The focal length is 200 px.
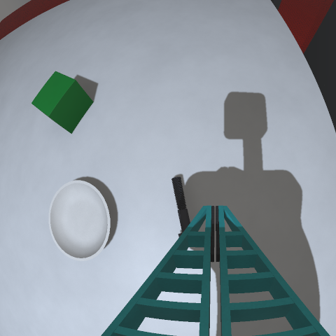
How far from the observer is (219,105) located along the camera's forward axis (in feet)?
0.712

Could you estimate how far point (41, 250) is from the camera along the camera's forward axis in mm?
211

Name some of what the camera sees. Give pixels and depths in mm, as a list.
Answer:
- block (63, 101): 201 mm
- bolt (181, 204): 186 mm
- bowl (79, 220): 207 mm

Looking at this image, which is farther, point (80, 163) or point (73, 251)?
point (80, 163)

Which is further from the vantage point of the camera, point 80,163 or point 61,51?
point 61,51

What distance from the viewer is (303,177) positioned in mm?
180

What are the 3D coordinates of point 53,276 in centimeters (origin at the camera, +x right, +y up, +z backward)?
(-15.4, -13.2, -20.1)

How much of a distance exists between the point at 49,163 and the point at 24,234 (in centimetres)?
10.8

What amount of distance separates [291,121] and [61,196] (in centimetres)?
28.4

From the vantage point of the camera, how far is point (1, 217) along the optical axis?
0.236 meters

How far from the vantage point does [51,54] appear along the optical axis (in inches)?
11.97

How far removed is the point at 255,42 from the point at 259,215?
0.250m

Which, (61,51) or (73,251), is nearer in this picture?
(73,251)

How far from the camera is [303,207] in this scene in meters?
0.173

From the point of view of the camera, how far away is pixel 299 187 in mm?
179

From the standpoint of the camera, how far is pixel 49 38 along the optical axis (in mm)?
328

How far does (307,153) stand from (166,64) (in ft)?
0.704

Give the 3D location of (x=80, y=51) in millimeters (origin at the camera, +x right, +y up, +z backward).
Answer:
(-165, 199, -287)
